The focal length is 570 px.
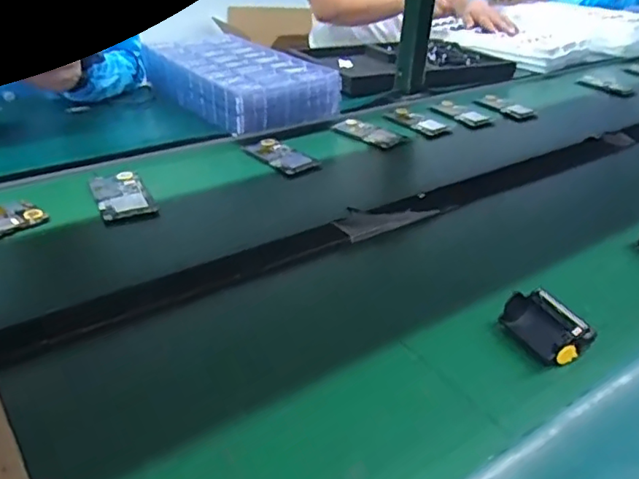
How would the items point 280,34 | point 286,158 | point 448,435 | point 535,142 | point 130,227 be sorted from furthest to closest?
1. point 280,34
2. point 535,142
3. point 286,158
4. point 130,227
5. point 448,435

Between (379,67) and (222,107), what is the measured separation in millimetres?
508

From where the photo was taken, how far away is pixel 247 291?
65.2 centimetres

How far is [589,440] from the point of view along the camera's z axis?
42.6 cm

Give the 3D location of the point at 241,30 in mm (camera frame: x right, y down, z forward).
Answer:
(-312, -841, 2306)

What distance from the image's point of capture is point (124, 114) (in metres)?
1.067

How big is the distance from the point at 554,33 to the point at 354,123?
82.4 cm

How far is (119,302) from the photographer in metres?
0.569

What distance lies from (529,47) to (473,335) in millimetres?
1139

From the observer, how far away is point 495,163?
3.398 feet

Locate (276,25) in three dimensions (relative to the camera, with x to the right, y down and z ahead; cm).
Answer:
(-16.9, -83.0, 222.7)

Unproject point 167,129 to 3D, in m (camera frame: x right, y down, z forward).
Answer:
(-0.298, -0.216, 1.123)

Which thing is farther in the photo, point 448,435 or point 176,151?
point 176,151

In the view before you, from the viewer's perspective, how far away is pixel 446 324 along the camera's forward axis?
557 mm

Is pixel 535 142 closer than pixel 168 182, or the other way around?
pixel 168 182

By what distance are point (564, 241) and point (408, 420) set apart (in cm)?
62.0

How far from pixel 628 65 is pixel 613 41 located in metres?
0.113

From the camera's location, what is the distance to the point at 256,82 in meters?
0.930

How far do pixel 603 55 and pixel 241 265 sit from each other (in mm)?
1225

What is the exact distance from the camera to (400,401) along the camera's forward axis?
1.557 ft

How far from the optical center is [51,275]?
0.636m

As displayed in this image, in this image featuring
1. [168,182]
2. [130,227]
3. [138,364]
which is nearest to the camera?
[138,364]

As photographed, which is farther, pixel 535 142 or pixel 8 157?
pixel 535 142
